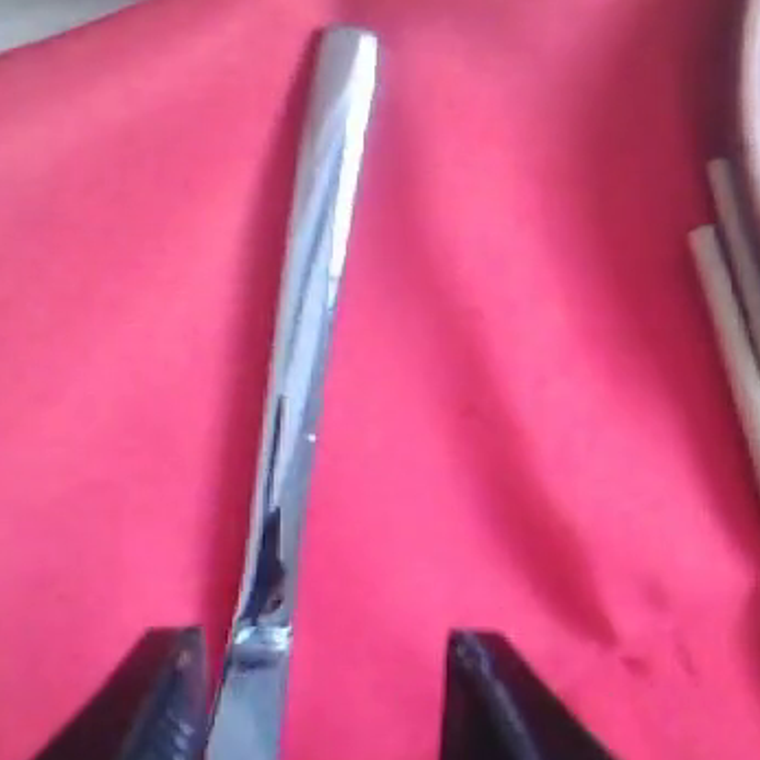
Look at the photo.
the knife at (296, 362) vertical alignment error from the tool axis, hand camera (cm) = 1.2 up
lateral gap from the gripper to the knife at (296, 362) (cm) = 0.7 to the left
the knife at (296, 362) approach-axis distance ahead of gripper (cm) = 9.1
